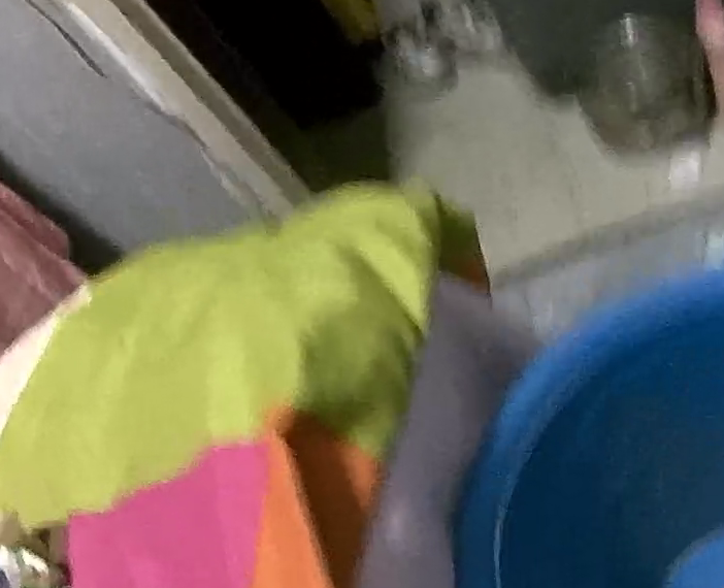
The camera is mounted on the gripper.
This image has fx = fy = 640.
Of the surface at <593, 91> and the surface at <441, 522>, which has the smaller depth? Between the surface at <593, 91> and the surface at <441, 522>, the lens is nearest to the surface at <441, 522>.
Estimate the camera's range to the surface at <515, 446>. No need to be exact. The surface at <515, 446> lies at roughly 29 cm from the camera.
Which is at a greater distance from the camera, the surface at <692, 226> or the surface at <417, 466>? Ranking the surface at <692, 226> and the surface at <417, 466> by depth, the farther comes out as the surface at <692, 226>.
Would you say the surface at <640, 232> sits under 50 cm away from the camera? Write 1 for yes and 0 for no. 0
How far away from the viewer does the surface at <495, 492> sit? No need to be exact. The surface at <495, 492> is at a depth of 27 cm.
Now find how far the surface at <441, 522> is from the surface at <640, 232>. No need to be exact. The distance separating the surface at <640, 232> and the surface at <441, 522> is roughly 72 cm.
Roughly how far is the surface at <692, 226> from the surface at <515, 446> in the actual scene? No need to be exact. The surface at <692, 226> and the surface at <515, 446> are 67 cm apart.
